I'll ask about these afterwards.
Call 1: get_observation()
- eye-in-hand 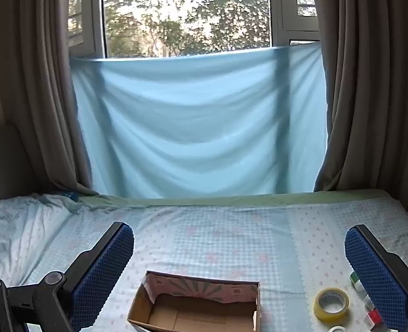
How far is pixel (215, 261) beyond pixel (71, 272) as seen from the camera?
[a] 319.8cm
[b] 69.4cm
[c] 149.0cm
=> b
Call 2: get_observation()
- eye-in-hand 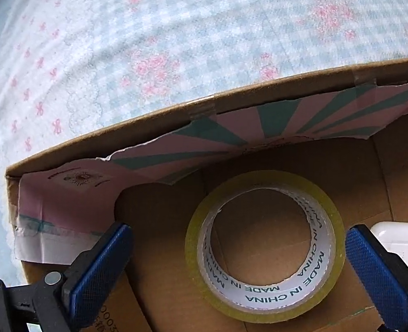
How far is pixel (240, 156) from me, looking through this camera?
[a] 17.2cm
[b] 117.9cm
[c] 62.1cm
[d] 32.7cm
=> a
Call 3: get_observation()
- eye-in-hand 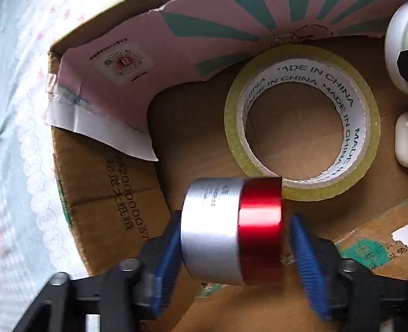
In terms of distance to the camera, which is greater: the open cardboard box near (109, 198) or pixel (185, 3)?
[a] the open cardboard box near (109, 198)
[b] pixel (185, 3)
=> a
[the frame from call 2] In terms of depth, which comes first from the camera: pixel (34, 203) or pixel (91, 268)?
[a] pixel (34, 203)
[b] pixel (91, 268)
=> b
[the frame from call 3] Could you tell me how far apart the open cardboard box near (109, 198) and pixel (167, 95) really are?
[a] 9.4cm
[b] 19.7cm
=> a
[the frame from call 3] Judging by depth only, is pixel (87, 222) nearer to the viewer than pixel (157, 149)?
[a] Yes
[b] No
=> a
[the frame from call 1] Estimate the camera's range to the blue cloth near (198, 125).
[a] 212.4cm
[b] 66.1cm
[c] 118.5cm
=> c
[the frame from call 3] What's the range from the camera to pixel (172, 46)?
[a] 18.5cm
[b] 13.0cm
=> b
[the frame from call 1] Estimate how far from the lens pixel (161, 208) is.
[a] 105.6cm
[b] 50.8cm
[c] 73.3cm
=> a
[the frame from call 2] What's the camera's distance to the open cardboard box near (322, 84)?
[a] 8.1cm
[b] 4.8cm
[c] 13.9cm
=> a
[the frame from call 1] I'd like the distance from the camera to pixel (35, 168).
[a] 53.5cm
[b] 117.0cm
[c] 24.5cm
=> b
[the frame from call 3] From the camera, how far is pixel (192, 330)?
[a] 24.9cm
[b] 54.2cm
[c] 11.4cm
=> c
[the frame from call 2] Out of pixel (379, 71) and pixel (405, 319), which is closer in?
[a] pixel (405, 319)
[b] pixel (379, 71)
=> a
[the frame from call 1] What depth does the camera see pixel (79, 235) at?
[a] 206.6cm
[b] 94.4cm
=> b
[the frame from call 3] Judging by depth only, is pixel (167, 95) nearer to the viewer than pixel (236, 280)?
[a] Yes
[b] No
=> b
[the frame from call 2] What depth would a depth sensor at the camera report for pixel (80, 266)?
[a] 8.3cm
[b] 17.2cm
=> a
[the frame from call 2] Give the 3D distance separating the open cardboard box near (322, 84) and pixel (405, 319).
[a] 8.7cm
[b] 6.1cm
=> a
